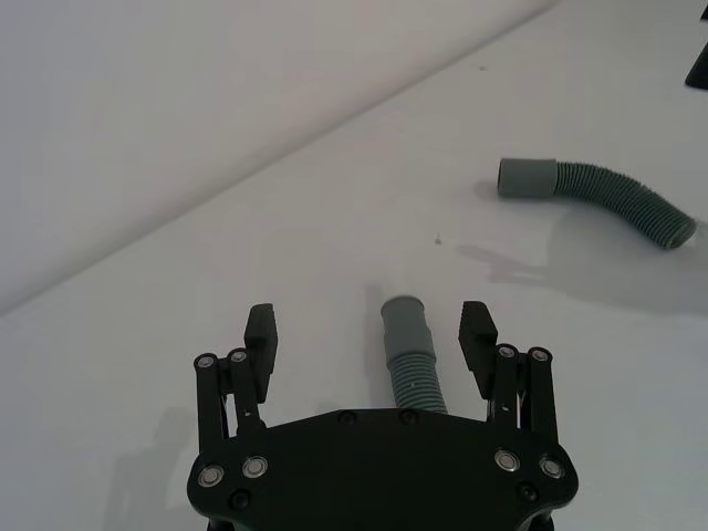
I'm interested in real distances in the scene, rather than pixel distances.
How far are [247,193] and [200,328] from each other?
0.132 metres

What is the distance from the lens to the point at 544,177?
32.8cm

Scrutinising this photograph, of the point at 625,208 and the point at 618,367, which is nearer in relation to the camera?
the point at 618,367

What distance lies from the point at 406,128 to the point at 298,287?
0.676 feet

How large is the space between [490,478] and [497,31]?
1.922 feet

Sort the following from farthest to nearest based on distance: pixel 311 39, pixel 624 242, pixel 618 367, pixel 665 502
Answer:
pixel 311 39
pixel 624 242
pixel 618 367
pixel 665 502

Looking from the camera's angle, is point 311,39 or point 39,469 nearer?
point 39,469

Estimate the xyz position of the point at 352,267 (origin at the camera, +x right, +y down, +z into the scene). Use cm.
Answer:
(0.0, 0.0, 30.1)

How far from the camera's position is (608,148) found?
1.174ft

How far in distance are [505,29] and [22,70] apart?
52.1cm

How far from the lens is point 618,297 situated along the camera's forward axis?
27.1 cm

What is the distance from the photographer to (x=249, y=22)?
33.1cm

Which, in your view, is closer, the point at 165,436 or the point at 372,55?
the point at 165,436

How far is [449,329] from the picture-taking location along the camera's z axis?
26.4 cm

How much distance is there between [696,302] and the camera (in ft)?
0.845

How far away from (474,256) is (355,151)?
0.155 meters

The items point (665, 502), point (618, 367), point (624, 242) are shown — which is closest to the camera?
point (665, 502)

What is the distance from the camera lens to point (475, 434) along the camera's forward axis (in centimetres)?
10.5

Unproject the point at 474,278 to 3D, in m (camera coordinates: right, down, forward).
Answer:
(0.081, 0.007, 0.291)

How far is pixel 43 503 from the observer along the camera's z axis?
0.214 meters

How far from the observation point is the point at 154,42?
0.964ft

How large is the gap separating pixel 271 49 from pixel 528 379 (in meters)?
0.331

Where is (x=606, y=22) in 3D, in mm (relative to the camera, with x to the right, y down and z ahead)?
(305, -294, 517)
